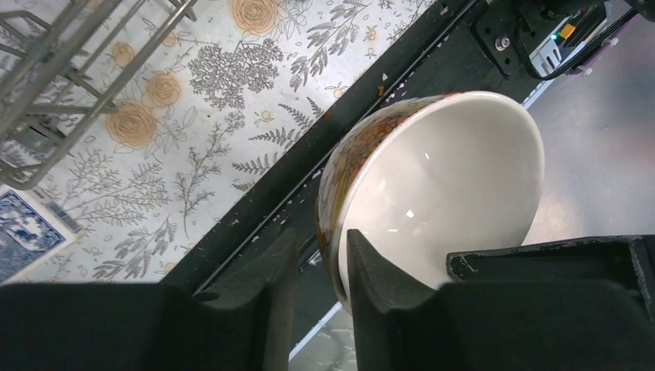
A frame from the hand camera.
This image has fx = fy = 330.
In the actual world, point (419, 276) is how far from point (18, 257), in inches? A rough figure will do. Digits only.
13
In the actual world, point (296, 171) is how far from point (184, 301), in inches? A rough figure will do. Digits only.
12
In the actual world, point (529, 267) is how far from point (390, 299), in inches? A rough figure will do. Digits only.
5
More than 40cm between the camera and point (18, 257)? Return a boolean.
False
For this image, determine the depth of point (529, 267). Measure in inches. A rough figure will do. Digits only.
6
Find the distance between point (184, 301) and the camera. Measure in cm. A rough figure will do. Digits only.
4
